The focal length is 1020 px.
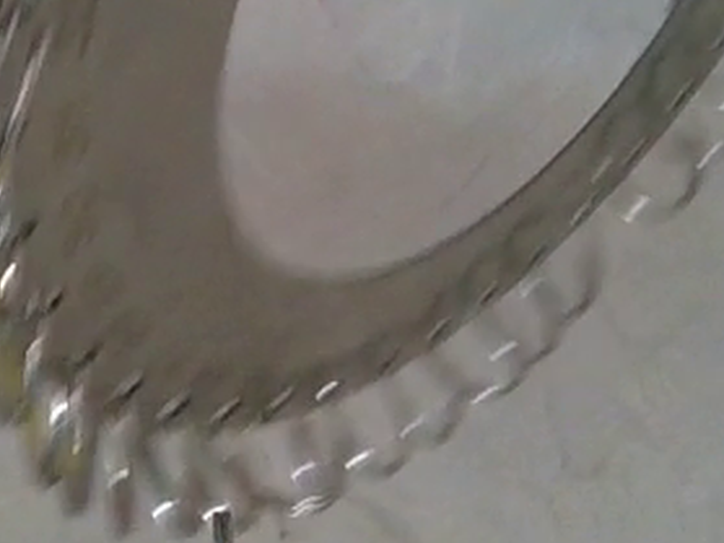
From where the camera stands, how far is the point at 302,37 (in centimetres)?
33.9

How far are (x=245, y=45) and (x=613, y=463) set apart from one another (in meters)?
0.177

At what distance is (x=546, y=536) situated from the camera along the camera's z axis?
0.230 metres

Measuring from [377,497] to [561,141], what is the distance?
13.3 centimetres

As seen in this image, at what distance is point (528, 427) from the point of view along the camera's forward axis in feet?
0.815

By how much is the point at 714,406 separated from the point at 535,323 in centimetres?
4.6

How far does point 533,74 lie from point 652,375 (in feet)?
0.379

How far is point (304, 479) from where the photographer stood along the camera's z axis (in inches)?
9.00

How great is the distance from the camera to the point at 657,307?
276 millimetres

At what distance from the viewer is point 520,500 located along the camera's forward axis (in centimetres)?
23.5

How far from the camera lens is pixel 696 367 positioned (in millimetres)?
264

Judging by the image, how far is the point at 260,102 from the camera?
0.316 meters

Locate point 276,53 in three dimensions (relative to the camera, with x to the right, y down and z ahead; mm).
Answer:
(-29, -71, 333)

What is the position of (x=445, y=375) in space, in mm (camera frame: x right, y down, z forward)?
(19, 25, 254)

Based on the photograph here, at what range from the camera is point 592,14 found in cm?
35.8

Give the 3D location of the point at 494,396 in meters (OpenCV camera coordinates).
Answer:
(0.031, 0.030, 0.252)

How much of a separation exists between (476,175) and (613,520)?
110 mm
